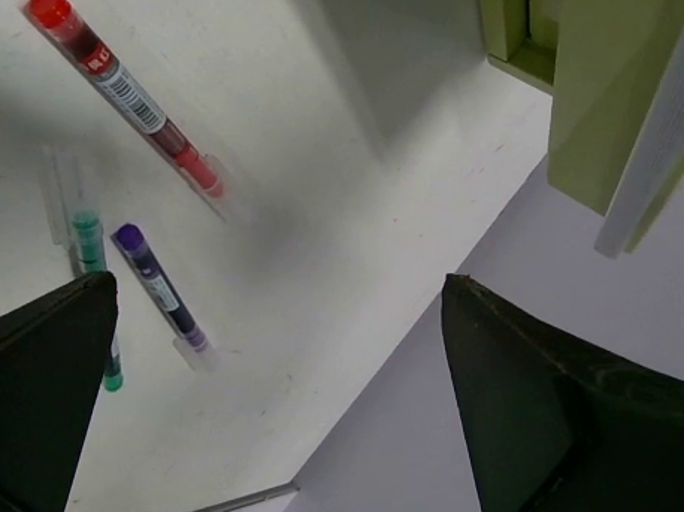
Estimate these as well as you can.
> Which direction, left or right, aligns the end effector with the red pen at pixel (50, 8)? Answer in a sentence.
The lateral correction needed for the red pen is to the left.
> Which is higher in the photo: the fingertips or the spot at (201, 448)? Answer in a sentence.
The fingertips are higher in the photo.
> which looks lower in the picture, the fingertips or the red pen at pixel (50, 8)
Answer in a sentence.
The fingertips are lower in the picture.
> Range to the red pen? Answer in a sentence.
The camera sees the red pen at a depth of 150 millimeters.
